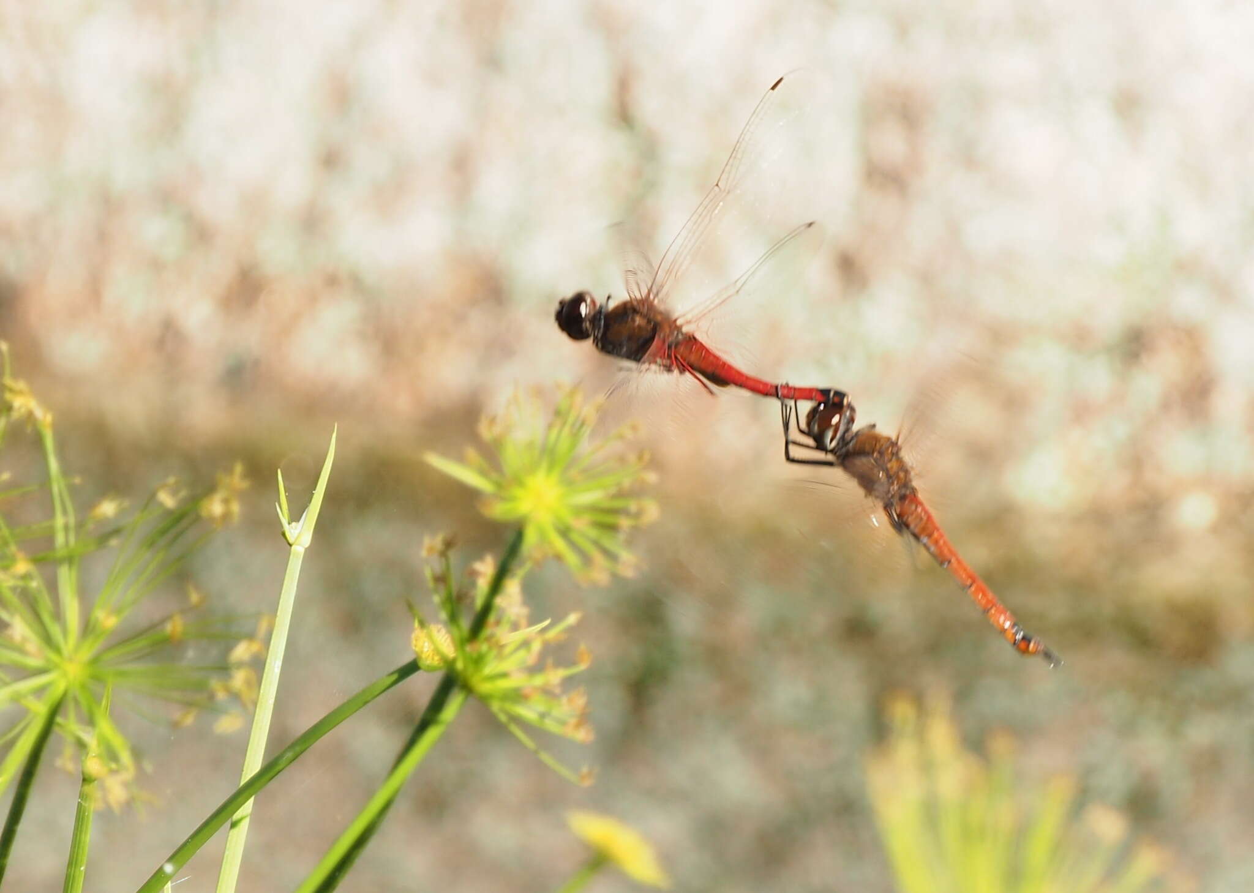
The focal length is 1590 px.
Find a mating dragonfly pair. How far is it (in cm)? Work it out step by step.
Position in the image: (826, 406)
Edges: (661, 261), (1052, 662)
Size in the image = √((1052 - 661)² + (662 - 261)²) = 560 px
Actual size ≈ 6.7 cm
Depth = focal length × actual size / size in the image = 1590 × 6.7 / 560 = 19.0 cm
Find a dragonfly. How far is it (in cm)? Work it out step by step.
Position in the image: (657, 285)
Edges: (647, 365), (798, 74)
Size in the image = √((798 - 647)² + (365 - 74)²) = 328 px
Actual size ≈ 3.9 cm
Depth = focal length × actual size / size in the image = 1590 × 3.9 / 328 = 18.9 cm
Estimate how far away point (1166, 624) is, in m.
0.202
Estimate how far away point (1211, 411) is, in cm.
19.7
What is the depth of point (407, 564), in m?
0.205
